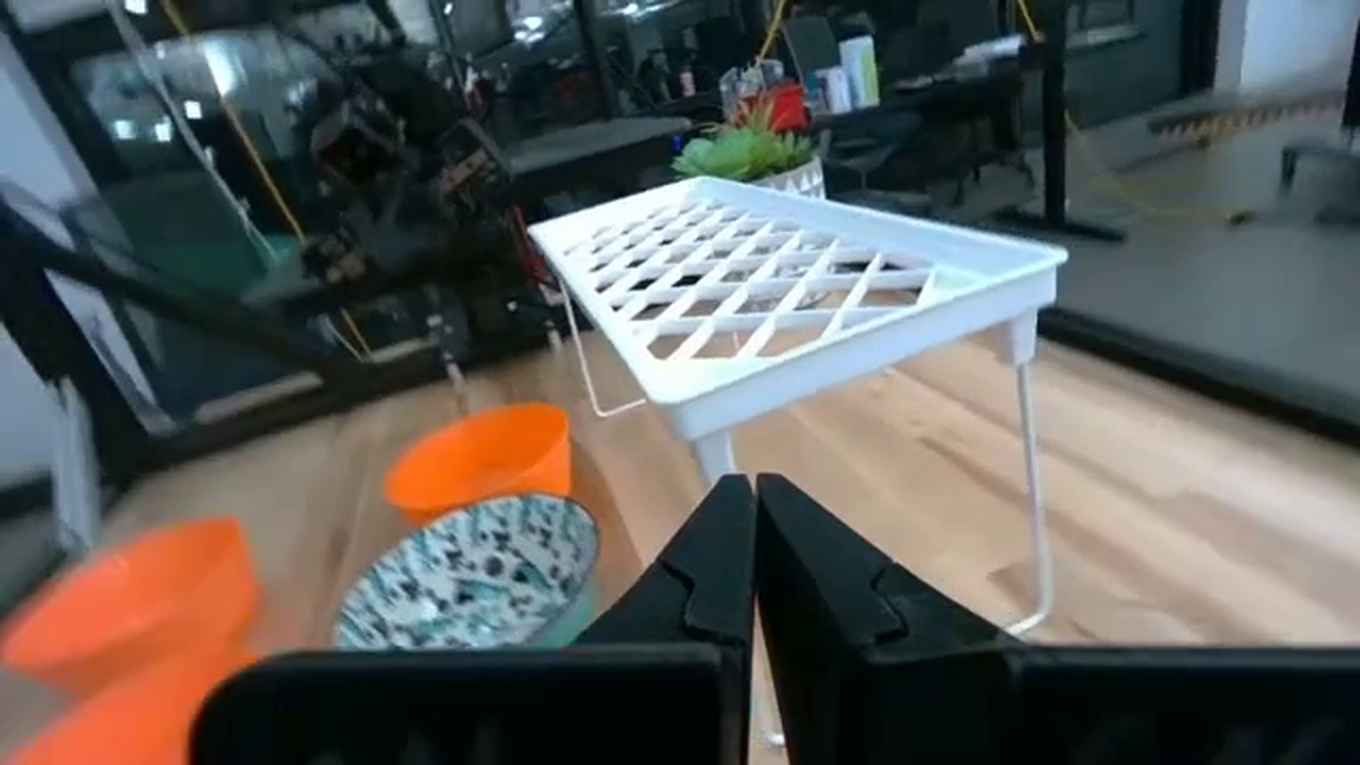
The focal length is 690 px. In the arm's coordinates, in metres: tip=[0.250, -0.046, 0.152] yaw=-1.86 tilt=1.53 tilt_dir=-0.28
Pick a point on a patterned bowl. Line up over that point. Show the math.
Patterned bowl: pixel (479, 585)
Where the gripper would land: below the image
Error right in the image ≈ -0.161 m
Error up in the image ≈ 0.192 m
Image right, in the arm's axes = (cos(yaw), sin(yaw)) = (cos(-1.86), sin(-1.86)) = (-0.285, -0.958)
Image up, in the arm's axes = (-sin(yaw), cos(yaw)) = (0.958, -0.285)
Move = error right × image right + error up × image up = -0.161 × (-0.285, -0.958) + 0.192 × (0.958, -0.285) = (0.230, 0.100) m
Goal = tip + move = (0.250, -0.046) + (0.230, 0.100) = (0.480, 0.054) m
Length of the move = √(0.230² + 0.100²) = 0.251 m
Already lined up (within 0.02 m)? 0.251 ≥ 0.02, so no
